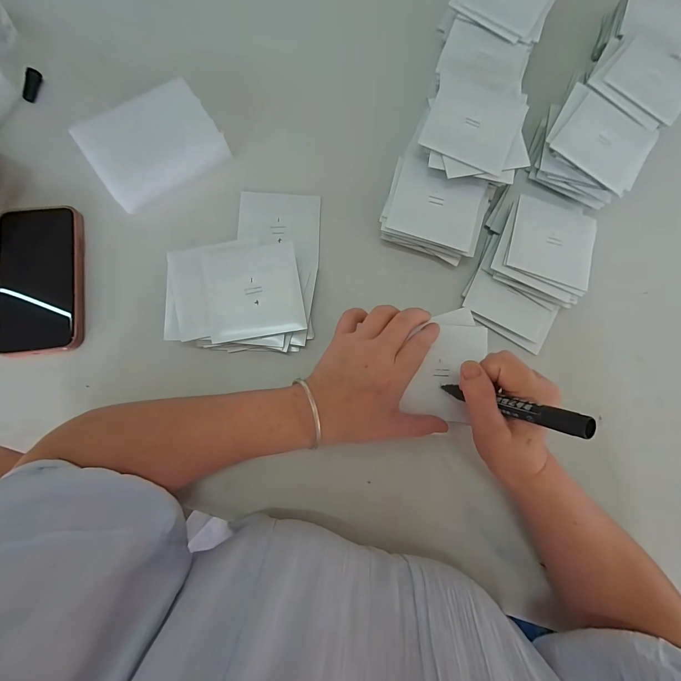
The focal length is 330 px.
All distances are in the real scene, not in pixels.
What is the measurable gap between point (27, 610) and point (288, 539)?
14.6cm

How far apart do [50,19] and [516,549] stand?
0.751 meters

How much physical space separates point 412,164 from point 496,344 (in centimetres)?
21.7

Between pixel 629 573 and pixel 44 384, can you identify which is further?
pixel 44 384

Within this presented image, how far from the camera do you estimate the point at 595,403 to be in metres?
0.360

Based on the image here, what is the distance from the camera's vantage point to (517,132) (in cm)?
33.9

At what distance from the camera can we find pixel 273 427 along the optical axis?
26.4cm

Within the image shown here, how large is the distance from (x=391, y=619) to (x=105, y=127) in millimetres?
502

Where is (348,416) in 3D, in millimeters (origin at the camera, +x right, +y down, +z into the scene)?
(6, 61, 263)

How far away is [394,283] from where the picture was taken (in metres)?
0.370

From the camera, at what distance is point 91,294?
0.341m

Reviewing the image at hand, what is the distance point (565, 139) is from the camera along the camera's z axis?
35.0 centimetres

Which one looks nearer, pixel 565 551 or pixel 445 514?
pixel 565 551

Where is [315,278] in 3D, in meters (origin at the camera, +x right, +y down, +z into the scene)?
(-0.026, -0.065, 0.343)

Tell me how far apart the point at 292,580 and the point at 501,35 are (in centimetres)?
56.8

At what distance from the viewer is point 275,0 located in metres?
0.542

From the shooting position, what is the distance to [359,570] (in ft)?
0.803

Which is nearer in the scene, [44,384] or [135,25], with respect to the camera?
[44,384]

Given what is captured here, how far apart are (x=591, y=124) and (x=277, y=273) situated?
0.374 m

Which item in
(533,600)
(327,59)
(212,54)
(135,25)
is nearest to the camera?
(533,600)

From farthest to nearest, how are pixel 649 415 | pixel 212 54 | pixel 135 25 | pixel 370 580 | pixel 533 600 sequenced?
pixel 212 54, pixel 135 25, pixel 649 415, pixel 533 600, pixel 370 580

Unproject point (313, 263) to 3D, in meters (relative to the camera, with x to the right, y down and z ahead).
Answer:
(-0.029, -0.082, 0.349)

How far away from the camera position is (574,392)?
1.211ft
